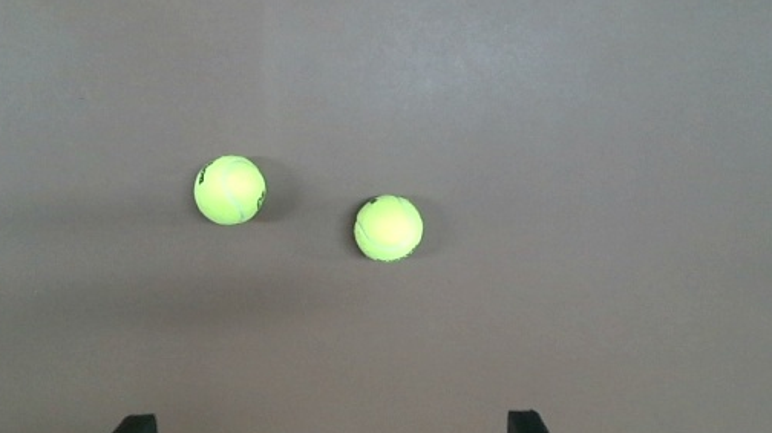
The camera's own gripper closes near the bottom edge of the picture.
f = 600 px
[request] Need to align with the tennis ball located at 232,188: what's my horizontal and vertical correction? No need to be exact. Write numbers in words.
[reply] left: twelve centimetres, up: three centimetres
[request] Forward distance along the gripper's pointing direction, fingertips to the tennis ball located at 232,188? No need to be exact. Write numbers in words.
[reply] thirty-nine centimetres
